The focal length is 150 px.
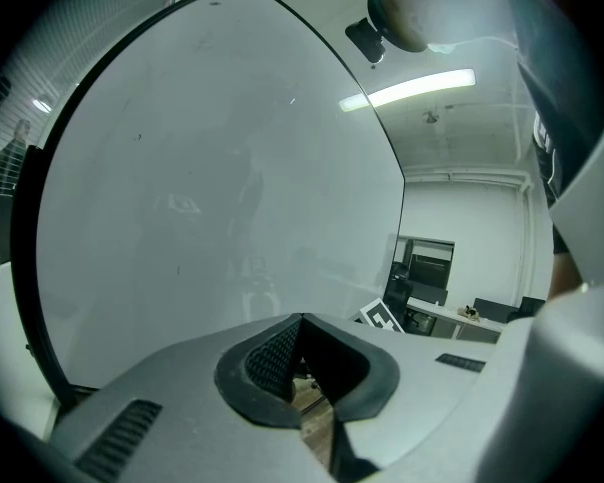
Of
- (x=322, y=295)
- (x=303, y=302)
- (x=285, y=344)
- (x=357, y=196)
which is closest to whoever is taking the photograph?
(x=285, y=344)

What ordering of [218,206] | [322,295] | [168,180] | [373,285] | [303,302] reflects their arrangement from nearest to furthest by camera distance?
[168,180], [218,206], [303,302], [322,295], [373,285]

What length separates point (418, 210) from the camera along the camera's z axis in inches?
85.89

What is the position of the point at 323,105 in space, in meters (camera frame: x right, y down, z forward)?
(0.044, -0.286, 0.251)

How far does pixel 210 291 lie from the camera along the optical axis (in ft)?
0.553

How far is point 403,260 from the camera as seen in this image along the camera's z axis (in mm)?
2175

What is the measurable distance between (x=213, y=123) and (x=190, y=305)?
221 millimetres

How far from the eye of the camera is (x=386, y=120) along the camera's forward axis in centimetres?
157.3

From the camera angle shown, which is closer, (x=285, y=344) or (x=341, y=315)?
(x=285, y=344)

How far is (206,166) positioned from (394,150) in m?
0.798

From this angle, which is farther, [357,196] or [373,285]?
[373,285]

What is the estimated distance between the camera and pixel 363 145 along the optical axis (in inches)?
14.86

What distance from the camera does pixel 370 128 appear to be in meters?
0.401

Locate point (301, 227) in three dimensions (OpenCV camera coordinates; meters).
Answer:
(-0.001, -0.024, 0.258)

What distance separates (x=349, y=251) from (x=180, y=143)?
1.288 ft

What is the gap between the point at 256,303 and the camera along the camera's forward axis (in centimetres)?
21.7

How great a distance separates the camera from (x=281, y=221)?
0.229 meters

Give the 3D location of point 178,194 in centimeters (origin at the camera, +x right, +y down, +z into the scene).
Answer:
(-13.1, -5.0, 13.1)

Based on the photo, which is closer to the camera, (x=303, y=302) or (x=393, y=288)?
(x=303, y=302)

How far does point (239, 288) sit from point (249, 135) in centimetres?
20.8

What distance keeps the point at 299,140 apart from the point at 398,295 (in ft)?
6.096

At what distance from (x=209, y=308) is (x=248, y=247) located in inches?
3.78

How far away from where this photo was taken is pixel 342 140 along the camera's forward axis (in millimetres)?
306
